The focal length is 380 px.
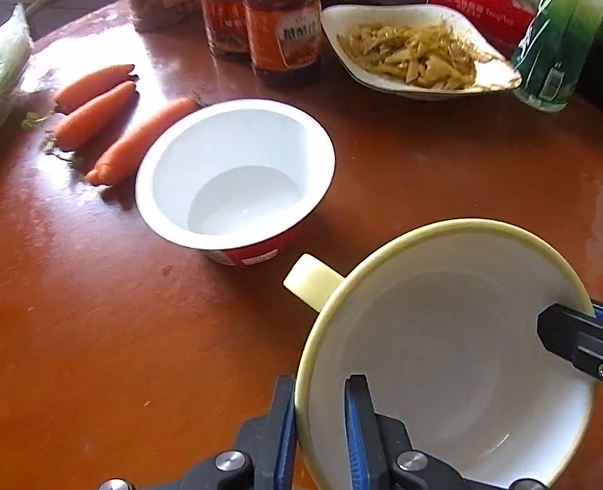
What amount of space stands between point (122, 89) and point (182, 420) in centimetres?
29.1

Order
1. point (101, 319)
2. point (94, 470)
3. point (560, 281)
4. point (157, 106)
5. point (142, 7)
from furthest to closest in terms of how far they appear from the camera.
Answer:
point (142, 7)
point (157, 106)
point (101, 319)
point (94, 470)
point (560, 281)

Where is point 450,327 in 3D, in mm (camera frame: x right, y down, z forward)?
(58, 32, 140)

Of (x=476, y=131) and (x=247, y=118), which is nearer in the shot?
(x=247, y=118)

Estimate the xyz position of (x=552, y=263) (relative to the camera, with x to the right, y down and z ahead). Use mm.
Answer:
(88, 4, 114)

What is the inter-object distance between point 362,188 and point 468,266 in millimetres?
136

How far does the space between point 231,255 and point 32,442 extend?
181mm

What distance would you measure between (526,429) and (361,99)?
0.275 m

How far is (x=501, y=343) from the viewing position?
0.137 metres

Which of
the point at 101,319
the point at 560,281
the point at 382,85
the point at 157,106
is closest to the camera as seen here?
the point at 560,281

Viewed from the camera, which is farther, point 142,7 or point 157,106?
point 142,7

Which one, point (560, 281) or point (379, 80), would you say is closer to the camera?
point (560, 281)

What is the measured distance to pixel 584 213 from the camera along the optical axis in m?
0.246

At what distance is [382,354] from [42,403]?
21.4 centimetres

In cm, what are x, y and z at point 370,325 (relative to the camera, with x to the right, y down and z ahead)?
(2.4, 2.8, 13.0)

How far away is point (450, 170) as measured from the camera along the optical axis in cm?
26.6

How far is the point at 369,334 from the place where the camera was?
13.0 centimetres

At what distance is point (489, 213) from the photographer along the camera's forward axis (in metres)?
0.247

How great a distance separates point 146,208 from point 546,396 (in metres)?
0.208

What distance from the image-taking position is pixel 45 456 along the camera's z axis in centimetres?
17.2

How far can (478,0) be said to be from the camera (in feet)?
1.039

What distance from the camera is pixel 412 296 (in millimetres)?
135

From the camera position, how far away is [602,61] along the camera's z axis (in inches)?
11.13
